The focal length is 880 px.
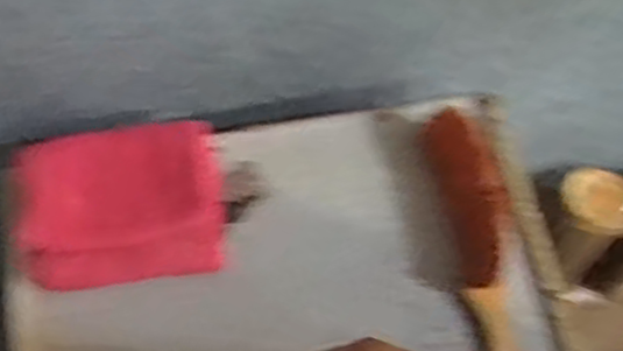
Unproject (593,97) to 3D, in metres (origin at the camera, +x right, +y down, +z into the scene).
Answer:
(0.271, -0.075, 0.867)

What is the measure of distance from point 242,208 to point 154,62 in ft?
0.427

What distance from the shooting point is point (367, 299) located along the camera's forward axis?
2.134 feet

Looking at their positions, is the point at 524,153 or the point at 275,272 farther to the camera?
the point at 524,153

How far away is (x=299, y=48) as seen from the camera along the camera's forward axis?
27.70 inches

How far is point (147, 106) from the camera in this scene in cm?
71.3

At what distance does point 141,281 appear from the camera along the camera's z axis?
2.109ft

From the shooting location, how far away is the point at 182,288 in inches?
25.58

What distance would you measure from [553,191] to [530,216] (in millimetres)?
354

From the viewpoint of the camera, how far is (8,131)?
709 millimetres

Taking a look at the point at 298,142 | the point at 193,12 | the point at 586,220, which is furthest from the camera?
the point at 586,220

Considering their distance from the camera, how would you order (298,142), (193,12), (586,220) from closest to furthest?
(193,12), (298,142), (586,220)

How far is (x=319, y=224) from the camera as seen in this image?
67.4 centimetres

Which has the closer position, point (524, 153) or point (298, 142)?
point (298, 142)

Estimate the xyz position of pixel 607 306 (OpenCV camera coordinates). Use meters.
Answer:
(0.393, 0.174, 1.191)

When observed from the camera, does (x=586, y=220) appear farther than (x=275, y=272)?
Yes

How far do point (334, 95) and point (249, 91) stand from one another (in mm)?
76

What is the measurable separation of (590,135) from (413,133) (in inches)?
12.30

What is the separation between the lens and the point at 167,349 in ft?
2.044

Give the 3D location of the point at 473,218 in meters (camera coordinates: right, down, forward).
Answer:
(0.117, 0.031, 0.644)

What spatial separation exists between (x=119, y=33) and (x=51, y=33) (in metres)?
0.048

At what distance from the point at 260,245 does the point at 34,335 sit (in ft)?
0.583

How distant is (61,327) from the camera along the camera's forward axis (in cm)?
62.6
